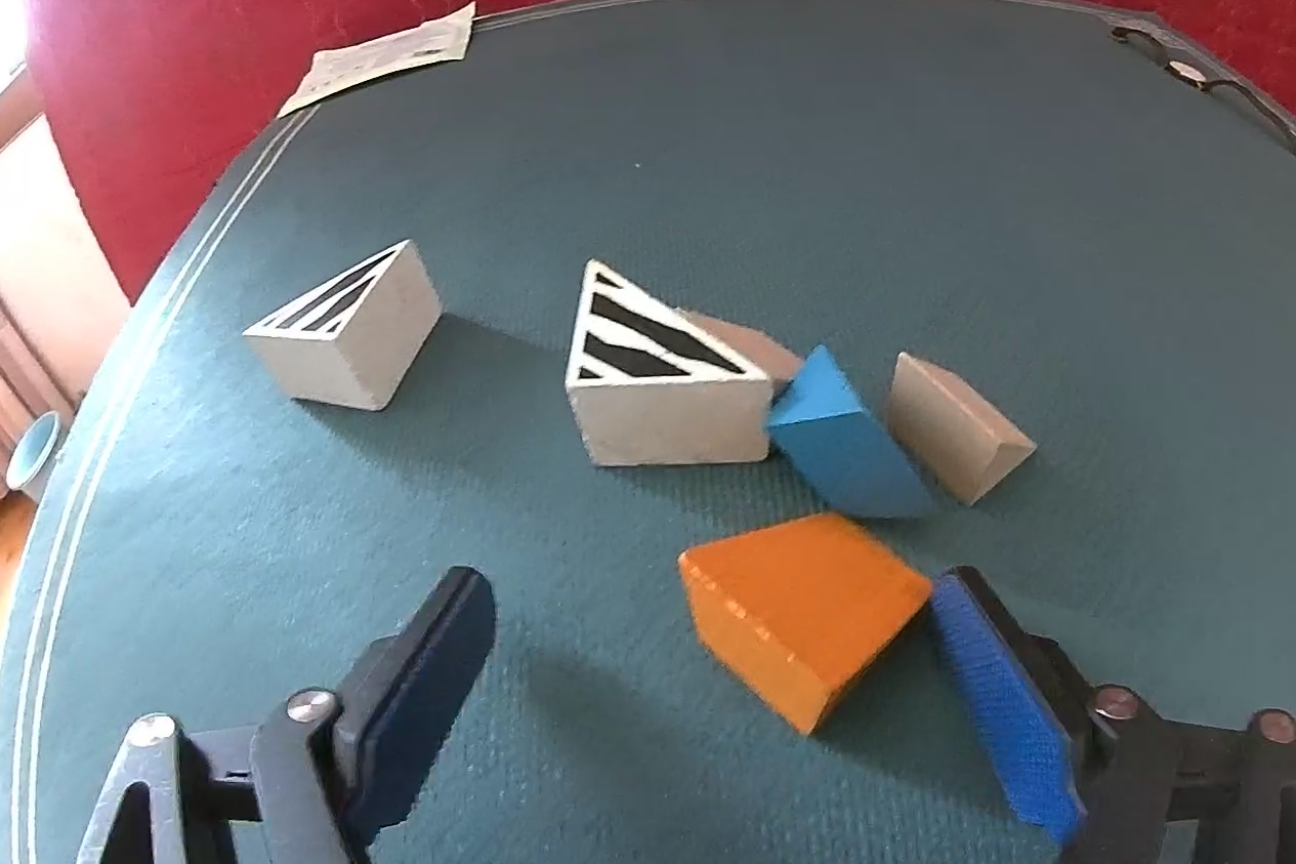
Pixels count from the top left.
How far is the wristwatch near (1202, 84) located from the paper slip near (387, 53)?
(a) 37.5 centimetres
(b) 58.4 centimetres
b
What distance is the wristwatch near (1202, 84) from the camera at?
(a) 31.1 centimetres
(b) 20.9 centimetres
a
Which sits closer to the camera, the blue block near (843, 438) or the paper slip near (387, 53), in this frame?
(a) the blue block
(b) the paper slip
a
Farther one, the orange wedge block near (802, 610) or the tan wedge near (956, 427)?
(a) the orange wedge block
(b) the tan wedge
b
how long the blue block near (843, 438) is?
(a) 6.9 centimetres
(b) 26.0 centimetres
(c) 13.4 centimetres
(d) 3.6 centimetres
d
